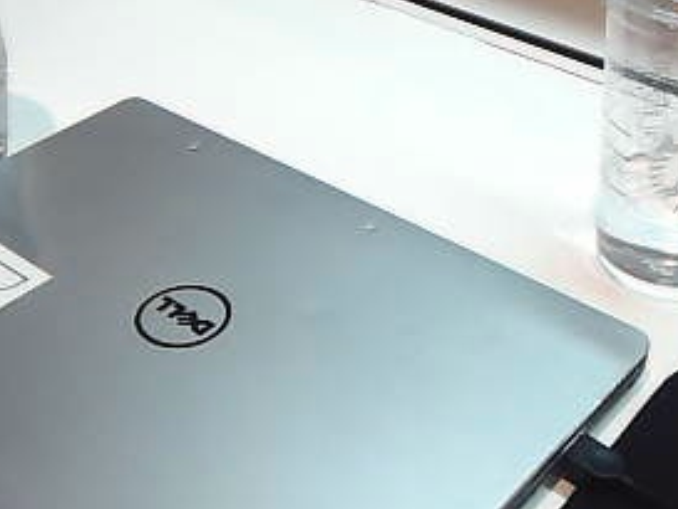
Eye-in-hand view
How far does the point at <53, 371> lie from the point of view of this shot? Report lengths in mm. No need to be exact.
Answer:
454 millimetres
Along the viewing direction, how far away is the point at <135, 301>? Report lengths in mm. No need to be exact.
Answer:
487 millimetres
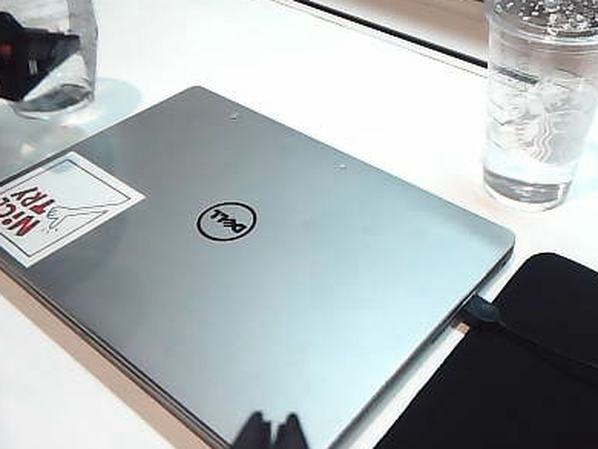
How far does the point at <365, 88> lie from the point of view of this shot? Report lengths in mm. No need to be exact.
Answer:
650 millimetres
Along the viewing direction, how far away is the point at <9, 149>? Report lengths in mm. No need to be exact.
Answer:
590 millimetres
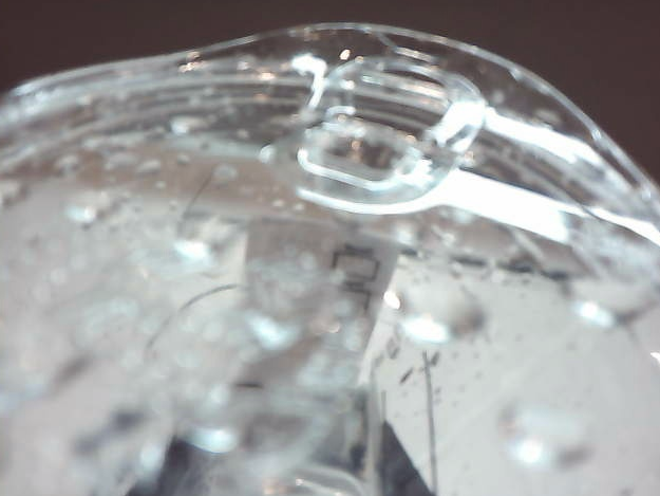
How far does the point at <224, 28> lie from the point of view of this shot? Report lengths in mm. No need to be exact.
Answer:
433 millimetres
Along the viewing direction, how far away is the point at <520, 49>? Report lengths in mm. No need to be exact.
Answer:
419 millimetres
